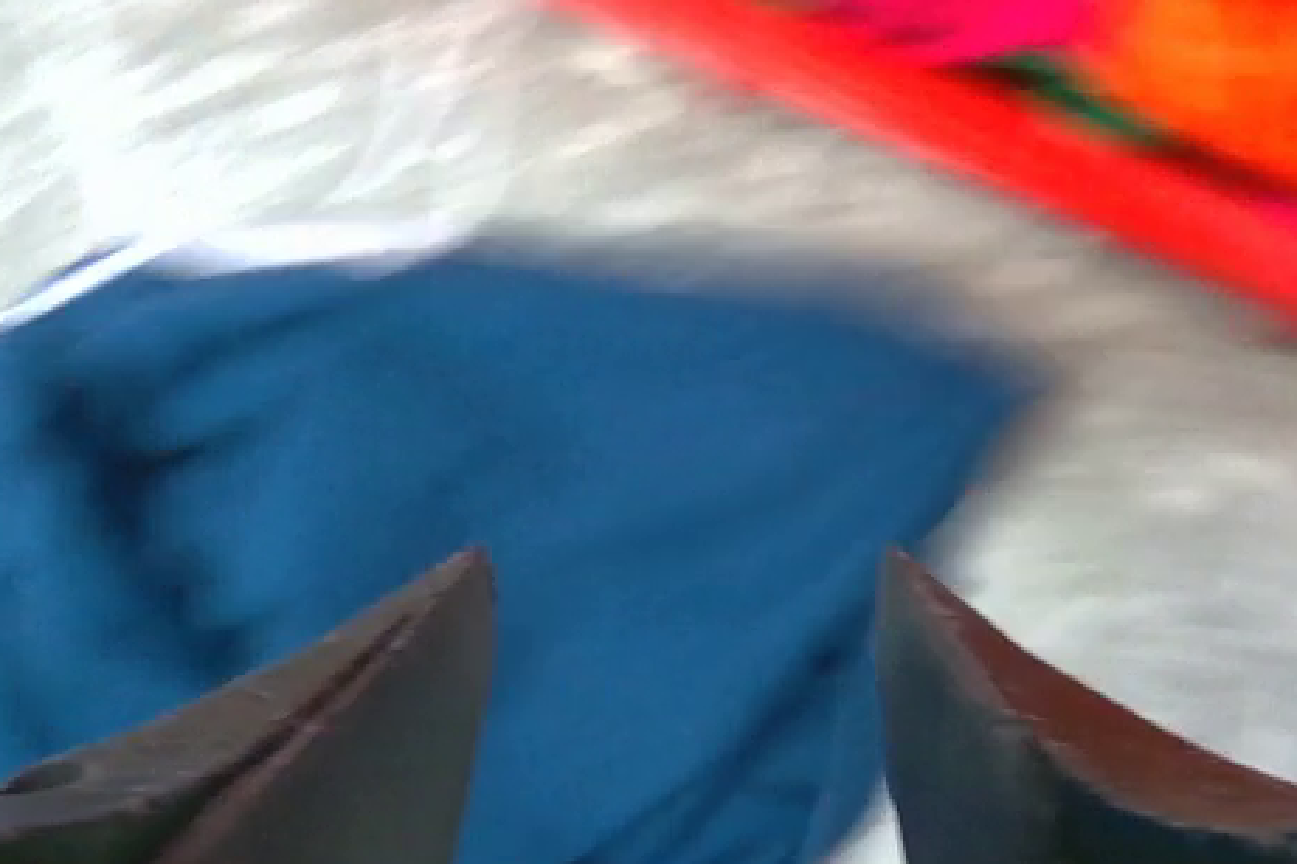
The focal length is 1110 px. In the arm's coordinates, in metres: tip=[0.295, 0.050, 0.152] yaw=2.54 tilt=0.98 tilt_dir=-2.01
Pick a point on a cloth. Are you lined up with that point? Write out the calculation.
Cloth: at (161, 479)
Going straight down, the gripper lands at: (830, 564)
Gap right in the image: about -0.166 m
Gap up in the image: about 0.022 m
Image right, in the arm's axes = (cos(yaw), sin(yaw)) = (cos(2.54), sin(2.54)) = (-0.824, 0.566)
Image up, in the arm's axes = (-sin(yaw), cos(yaw)) = (-0.566, -0.824)
Move = gap right * image right + gap up * image up = -0.166 * (-0.824, 0.566) + 0.022 * (-0.566, -0.824) = (0.124, -0.112) m
Target = tip + move = (0.295, 0.050) + (0.124, -0.112) = (0.419, -0.062) m
Distance to move = sqrt(0.124^2 + (-0.112)^2) = 0.167 m
Lined up (within 0.02 m)? 0.167 >= 0.02, so no
